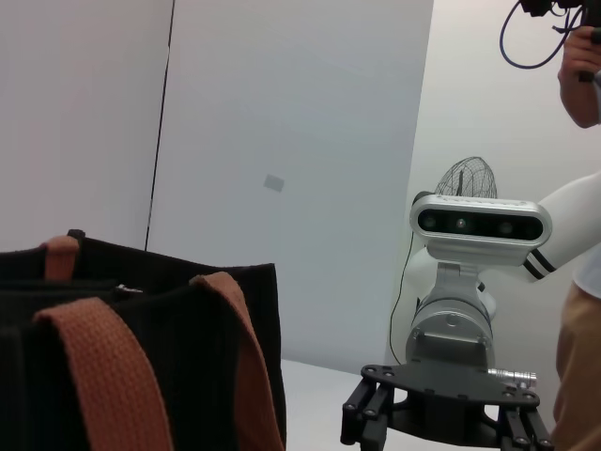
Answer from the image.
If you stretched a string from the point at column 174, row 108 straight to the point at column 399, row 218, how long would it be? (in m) approximately 0.377 m
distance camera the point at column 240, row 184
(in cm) approximately 86.3 cm
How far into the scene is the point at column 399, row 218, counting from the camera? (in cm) approximately 81.7 cm
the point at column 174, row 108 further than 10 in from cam yep
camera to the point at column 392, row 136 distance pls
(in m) approximately 0.813 m
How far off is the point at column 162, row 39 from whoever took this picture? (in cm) approximately 85.2 cm
